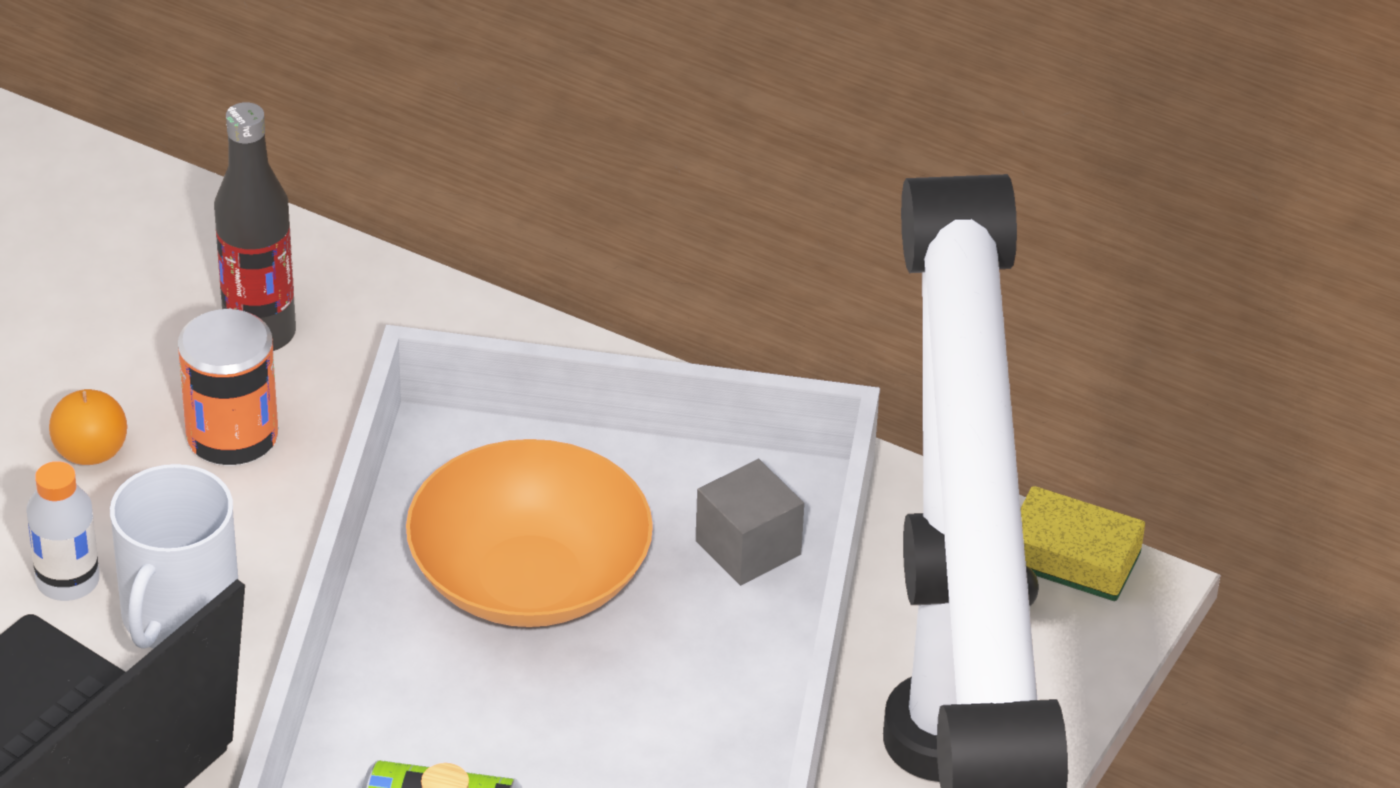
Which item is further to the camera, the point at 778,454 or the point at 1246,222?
the point at 1246,222

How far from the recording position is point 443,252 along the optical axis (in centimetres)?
448.4

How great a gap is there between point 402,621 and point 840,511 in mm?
348

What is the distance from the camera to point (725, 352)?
14.364ft

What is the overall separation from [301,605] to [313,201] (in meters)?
1.60

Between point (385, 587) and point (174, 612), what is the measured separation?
174mm

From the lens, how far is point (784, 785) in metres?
2.98

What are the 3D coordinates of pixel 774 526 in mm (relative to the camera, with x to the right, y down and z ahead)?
(58, 103, 3100)

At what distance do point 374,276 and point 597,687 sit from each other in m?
0.50

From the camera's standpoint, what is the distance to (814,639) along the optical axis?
308.3 centimetres

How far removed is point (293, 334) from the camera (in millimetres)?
3315

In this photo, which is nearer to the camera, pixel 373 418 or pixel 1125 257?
pixel 373 418

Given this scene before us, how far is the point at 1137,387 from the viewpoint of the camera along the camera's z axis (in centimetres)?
435.5

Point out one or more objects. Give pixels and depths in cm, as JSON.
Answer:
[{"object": "can", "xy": [228, 387], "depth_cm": 314.1}, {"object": "bottle", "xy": [62, 534], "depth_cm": 304.5}]

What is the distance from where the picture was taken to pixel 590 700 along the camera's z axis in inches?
119.35

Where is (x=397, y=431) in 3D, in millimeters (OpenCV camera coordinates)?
(-244, 30, 3236)

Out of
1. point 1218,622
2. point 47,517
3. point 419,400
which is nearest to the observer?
point 47,517

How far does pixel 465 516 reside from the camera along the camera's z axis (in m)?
3.14
